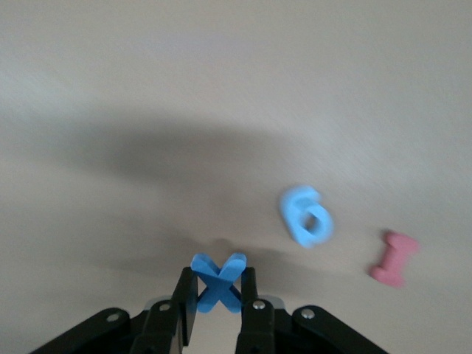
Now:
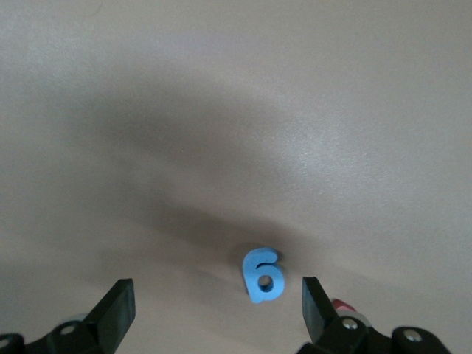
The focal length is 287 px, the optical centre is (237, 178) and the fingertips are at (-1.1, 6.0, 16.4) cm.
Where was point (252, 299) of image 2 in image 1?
[301, 243]
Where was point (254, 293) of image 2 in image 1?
[301, 237]
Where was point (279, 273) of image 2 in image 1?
[324, 211]
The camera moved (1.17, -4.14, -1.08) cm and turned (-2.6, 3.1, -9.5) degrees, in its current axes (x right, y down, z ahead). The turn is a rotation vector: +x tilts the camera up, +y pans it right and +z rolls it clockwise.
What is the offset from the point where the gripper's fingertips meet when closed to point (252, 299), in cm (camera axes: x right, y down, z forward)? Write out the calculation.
In image 1: (301, 243)
Lens distortion: small
Without the rotation = (301, 243) rotated by (2.6, -3.1, 9.5) degrees = (274, 237)
Disparity in y = 237 - 299 = -62 px
Pixels from centre = 237 - 178 = 59 px
Depth = (focal length · move down - pixels from centre · move ahead) / disparity = (287 · (-4.14) - 59 · (-1.08)) / (-62) = (-1188.18 - (-63.72)) / (-62) = -1124.46 / (-62) = 18.1 cm
Right of the camera = (x - centre x) · depth / focal length = (252 - 237) · 18.1 / 287 = 0.9 cm
Down from the camera = (y - centre y) · depth / focal length = (299 - 178) · 18.1 / 287 = 7.6 cm
From the fingertips = (right, down, depth) - fingertips = (0.9, 7.6, 18.1) - (-1.1, 6.0, 16.4) = (2.0, 1.6, 1.7) cm
Between the fingers? no
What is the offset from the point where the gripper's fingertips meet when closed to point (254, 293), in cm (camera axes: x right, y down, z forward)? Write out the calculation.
In image 1: (301, 237)
Lens distortion: small
Without the rotation = (301, 237) rotated by (2.6, -3.1, 9.5) degrees = (275, 231)
Disparity in y = 231 - 293 = -62 px
Pixels from centre = 231 - 178 = 53 px
Depth = (focal length · move down - pixels from centre · move ahead) / disparity = (287 · (-4.14) - 53 · (-1.08)) / (-62) = (-1188.18 - (-57.24)) / (-62) = -1130.94 / (-62) = 18.2 cm
Right of the camera = (x - centre x) · depth / focal length = (254 - 237) · 18.2 / 287 = 1.1 cm
Down from the camera = (y - centre y) · depth / focal length = (293 - 178) · 18.2 / 287 = 7.3 cm
From the fingertips = (right, down, depth) - fingertips = (1.1, 7.3, 18.2) - (-1.1, 6.0, 16.4) = (2.2, 1.3, 1.8) cm
Between the fingers? no
